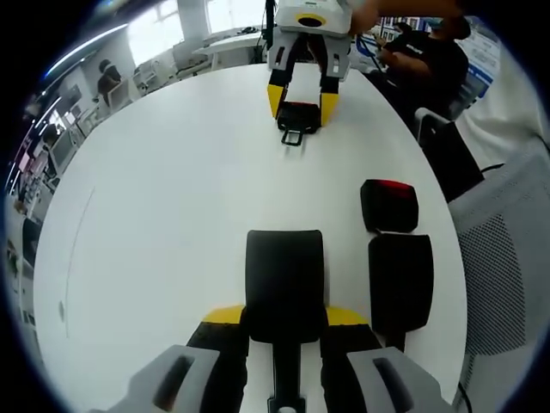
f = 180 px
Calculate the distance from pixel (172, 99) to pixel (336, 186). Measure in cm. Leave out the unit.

41.9

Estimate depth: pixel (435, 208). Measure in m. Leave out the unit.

0.158

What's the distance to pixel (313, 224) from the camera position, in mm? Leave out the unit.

152

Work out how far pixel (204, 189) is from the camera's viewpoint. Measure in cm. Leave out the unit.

17.1

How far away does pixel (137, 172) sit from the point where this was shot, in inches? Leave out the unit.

7.6

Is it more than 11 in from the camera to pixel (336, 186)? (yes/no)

no

